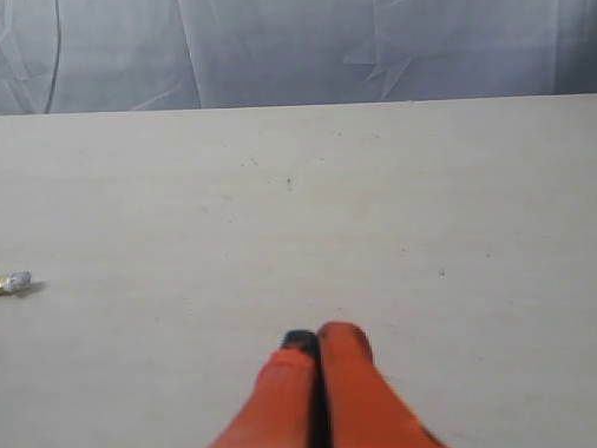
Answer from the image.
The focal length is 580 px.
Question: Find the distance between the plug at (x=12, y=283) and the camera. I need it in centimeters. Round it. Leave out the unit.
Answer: 44

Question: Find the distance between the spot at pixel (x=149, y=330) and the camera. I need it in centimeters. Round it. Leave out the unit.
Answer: 40

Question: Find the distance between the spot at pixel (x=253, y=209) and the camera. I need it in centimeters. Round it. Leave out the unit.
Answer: 52

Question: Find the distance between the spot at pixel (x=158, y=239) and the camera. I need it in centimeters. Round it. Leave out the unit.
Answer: 49

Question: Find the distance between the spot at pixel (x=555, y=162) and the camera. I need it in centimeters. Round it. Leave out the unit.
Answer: 55

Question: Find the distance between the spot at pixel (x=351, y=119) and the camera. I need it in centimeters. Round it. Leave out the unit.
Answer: 66

